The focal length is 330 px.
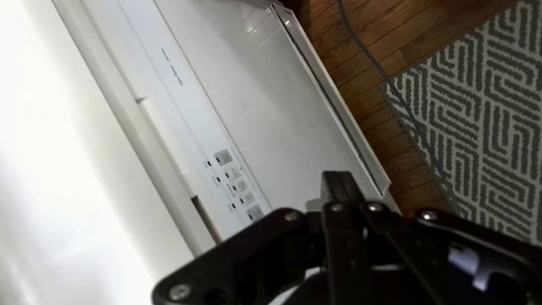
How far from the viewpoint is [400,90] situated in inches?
41.30

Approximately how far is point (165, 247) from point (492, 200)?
3.506 feet

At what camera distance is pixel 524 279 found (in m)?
0.093

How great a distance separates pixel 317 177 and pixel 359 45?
2.071 feet

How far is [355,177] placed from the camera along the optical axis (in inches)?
31.14

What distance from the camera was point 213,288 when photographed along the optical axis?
0.286 ft

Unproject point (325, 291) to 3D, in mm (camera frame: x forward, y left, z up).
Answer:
(84, -14, -35)

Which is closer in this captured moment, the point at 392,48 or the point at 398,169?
the point at 392,48

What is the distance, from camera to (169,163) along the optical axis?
1.112ft

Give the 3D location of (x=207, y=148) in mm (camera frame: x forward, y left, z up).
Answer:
(405, 77, 4)

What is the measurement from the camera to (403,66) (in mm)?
1028

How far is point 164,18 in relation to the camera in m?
0.470

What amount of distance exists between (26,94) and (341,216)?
29.5cm

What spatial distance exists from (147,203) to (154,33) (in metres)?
0.256

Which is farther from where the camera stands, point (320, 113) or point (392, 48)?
point (392, 48)

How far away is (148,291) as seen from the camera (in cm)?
26.6

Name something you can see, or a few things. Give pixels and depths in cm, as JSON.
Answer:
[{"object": "patterned rug", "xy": [492, 121], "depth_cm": 95.6}]

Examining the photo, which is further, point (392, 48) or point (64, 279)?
point (392, 48)
